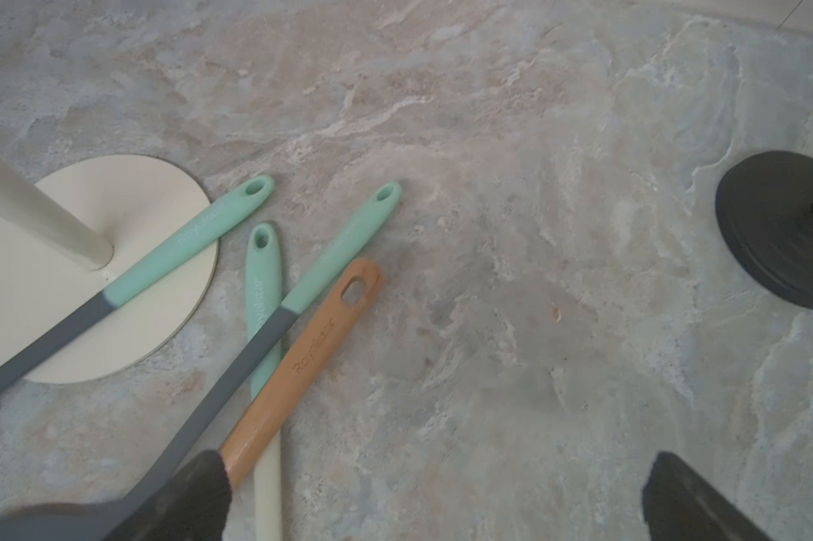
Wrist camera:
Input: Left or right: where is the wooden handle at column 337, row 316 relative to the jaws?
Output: Left!
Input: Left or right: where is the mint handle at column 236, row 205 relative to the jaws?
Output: Left!
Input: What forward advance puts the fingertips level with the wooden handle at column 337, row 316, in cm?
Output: It's 12.7 cm.
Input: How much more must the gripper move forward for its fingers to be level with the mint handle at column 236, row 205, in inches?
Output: About 7.8 in along the axis.
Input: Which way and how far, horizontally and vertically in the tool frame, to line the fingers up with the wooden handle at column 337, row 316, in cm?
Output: Shift 5.3 cm to the left and 6.2 cm down.
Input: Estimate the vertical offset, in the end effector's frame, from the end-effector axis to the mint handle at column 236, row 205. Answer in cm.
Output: In the end effector's frame, the vertical correction needed to align with the mint handle at column 236, row 205 is 3.3 cm down.
